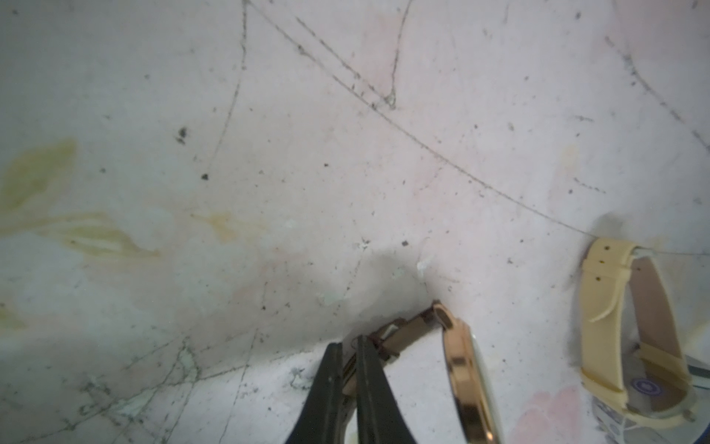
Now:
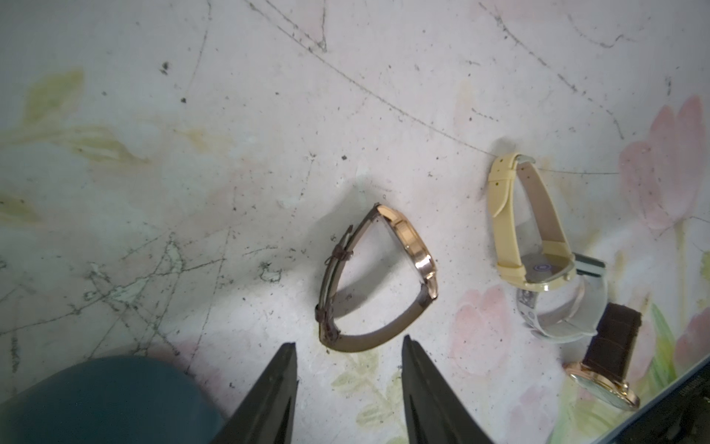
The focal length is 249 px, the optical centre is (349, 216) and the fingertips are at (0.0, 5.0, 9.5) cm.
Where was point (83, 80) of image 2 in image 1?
[75, 153]
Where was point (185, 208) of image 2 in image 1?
[203, 308]
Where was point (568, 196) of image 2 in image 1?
[678, 282]
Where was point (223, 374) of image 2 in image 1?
out of view
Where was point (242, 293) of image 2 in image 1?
[268, 403]
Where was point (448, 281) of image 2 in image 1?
[514, 383]
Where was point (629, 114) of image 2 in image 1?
out of view
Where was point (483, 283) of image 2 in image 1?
[555, 384]
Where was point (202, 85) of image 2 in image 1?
[230, 156]
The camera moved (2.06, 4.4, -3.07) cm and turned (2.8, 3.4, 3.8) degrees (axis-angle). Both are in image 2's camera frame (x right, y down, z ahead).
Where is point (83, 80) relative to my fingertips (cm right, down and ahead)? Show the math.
Same point in image 1: (75, 153)
Lens distortion: small
Without the rotation = (75, 153) rotated by (-2.8, -3.4, -3.8) degrees = (40, 182)
Disparity in y = 182 - 80 = 102 px
Pixels from centre = 182 - 216 = -34 px
Depth = (focal length × move down - pixels from centre × move ahead) / disparity = (249 × 4.4 - (-34) × (-3.07)) / 102 = (1095.6 - 104.38) / 102 = 991.22 / 102 = 9.7 cm
Right of the camera ≈ -10.4 cm
Down from the camera ≈ -5.0 cm
From the fingertips = (right, down, depth) - fingertips = (-10.4, -5.0, 9.7) - (0.0, 5.0, 9.5) = (-10.4, -10.0, 0.2) cm
Would the fingertips close on that exact spot? no
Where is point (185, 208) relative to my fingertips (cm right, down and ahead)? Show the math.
Same point in image 1: (203, 308)
Lens distortion: small
Without the rotation = (203, 308) rotated by (-2.8, -3.4, -3.8) degrees = (186, 337)
Disparity in y = 337 - 208 = 129 px
Pixels from centre = 337 - 216 = 121 px
Depth = (focal length × move down - pixels from centre × move ahead) / disparity = (249 × 4.4 - 121 × (-3.07)) / 129 = (1095.6 - (-371.47)) / 129 = 1467.07 / 129 = 11.4 cm
Right of the camera = (x - centre x) × depth / focal length = (185 - 349) × 11.4 / 249 = -7.5 cm
Down from the camera = (y - centre y) × depth / focal length = (208 - 216) × 11.4 / 249 = -0.4 cm
From the fingertips = (right, down, depth) - fingertips = (-7.5, -0.4, 11.4) - (0.0, 5.0, 9.5) = (-7.5, -5.4, 1.9) cm
Would the fingertips close on that exact spot? no
